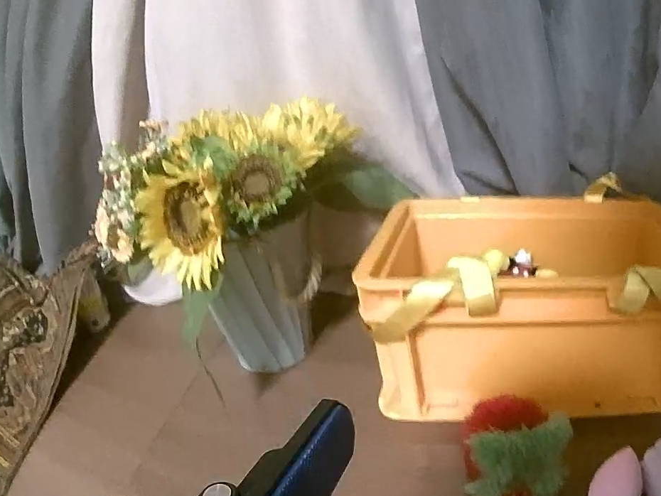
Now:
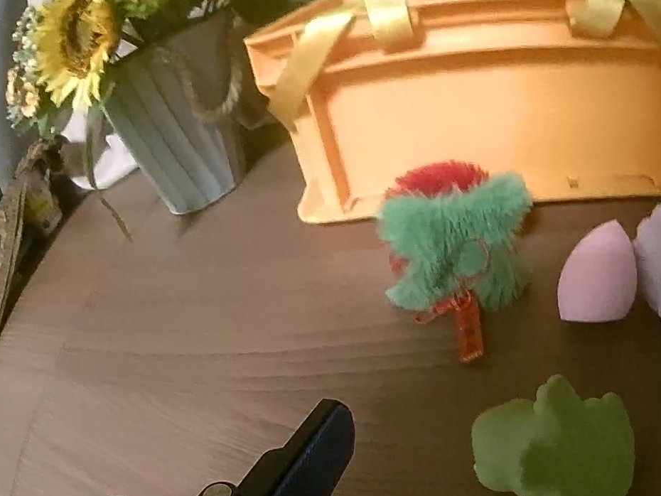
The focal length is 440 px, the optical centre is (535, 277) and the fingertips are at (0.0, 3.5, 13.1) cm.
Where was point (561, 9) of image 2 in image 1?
[603, 293]
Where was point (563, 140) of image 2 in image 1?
[595, 378]
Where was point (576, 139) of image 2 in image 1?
[603, 377]
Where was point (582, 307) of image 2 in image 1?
out of view
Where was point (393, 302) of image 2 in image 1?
[469, 493]
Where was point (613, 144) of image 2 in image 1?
[630, 379]
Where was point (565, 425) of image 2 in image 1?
out of view
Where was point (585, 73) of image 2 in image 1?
[615, 333]
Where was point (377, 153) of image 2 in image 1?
[451, 376]
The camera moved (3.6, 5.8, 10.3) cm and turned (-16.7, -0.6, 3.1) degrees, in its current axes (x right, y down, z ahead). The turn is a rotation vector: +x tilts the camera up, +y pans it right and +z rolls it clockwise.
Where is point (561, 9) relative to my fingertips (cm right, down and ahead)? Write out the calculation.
In image 1: (603, 293)
Lens distortion: too large to triangulate
Depth by eye ≈ 19.5 cm
Right of the camera ≈ 1.4 cm
Down from the camera ≈ -13.8 cm
Offset = (right, down, depth) − fingertips = (1.4, -13.8, 19.5) − (0.0, 3.5, 13.1) = (1.4, -17.3, 6.4) cm
Between the fingers? no
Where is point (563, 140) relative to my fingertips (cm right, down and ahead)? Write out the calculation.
In image 1: (595, 378)
Lens distortion: too large to triangulate
Depth by eye ≈ 26.3 cm
Right of the camera ≈ 1.8 cm
Down from the camera ≈ -8.5 cm
Offset = (right, down, depth) − fingertips = (1.8, -8.5, 26.3) − (0.0, 3.5, 13.1) = (1.8, -12.0, 13.2) cm
Between the fingers? no
